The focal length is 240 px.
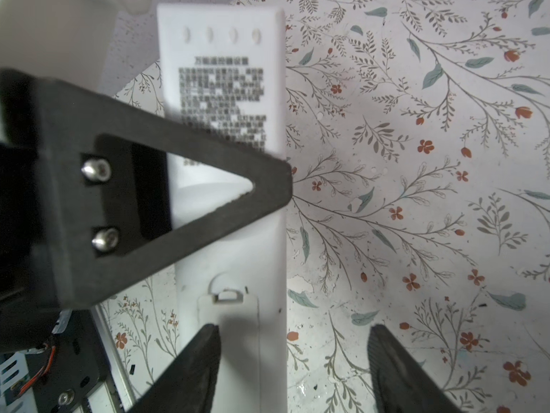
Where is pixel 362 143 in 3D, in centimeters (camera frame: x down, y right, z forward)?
(-6.7, 10.1, 26.5)

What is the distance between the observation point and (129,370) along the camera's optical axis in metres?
0.256

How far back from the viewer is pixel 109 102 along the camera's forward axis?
0.248 feet

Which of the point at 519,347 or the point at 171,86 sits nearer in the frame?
the point at 171,86

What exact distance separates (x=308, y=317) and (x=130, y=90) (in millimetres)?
412

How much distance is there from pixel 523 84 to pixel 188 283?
14.56 inches

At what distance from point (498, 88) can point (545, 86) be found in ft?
0.145

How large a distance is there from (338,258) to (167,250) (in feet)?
0.598

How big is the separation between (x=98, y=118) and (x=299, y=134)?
0.782 ft

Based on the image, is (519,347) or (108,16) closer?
(108,16)

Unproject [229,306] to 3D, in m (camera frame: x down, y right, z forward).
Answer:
(0.038, -0.018, 0.099)

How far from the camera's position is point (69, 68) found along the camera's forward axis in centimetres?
10.4

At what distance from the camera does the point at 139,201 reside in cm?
9.6

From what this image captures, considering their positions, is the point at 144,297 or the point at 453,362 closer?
the point at 453,362

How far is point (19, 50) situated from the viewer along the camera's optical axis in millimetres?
88

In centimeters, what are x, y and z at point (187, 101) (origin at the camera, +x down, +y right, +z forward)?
(-3.7, -3.3, 9.3)

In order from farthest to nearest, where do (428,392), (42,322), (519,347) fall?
(42,322) > (519,347) > (428,392)

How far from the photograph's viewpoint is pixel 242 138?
93 mm

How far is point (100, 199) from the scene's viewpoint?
7.9cm

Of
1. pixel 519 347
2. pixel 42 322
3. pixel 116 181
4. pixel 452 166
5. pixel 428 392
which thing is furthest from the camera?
pixel 42 322

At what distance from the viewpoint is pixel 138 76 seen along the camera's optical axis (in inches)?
15.88

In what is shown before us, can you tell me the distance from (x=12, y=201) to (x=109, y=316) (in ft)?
0.850

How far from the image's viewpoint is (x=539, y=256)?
0.621 ft
